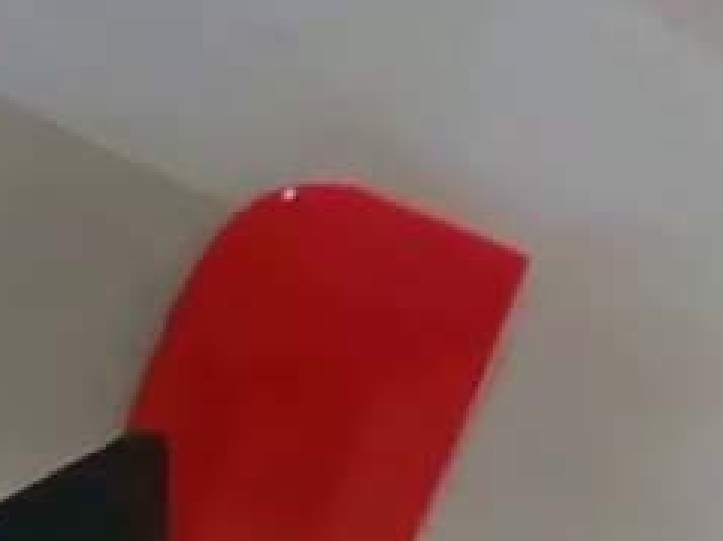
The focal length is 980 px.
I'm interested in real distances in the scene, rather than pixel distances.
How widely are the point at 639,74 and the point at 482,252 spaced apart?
0.029m

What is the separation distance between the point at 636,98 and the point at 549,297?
2.6cm

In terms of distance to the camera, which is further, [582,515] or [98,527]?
[582,515]

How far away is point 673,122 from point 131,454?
7.4cm

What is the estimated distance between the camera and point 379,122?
0.118m

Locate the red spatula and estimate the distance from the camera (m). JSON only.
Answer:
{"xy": [310, 424], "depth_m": 0.123}

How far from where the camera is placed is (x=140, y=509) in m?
0.095

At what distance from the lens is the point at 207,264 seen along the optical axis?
0.393 ft

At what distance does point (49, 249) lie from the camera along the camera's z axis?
0.386 ft

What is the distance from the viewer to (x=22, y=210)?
11.7 centimetres

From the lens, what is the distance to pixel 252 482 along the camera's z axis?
12.3 cm

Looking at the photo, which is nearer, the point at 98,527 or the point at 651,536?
the point at 98,527

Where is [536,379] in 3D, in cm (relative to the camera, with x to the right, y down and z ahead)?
(2.2, 1.4, 12.5)

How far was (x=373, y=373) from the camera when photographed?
123 mm

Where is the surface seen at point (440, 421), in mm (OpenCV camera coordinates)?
(10, 19, 124)

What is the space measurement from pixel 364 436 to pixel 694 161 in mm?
53

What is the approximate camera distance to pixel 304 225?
120 mm
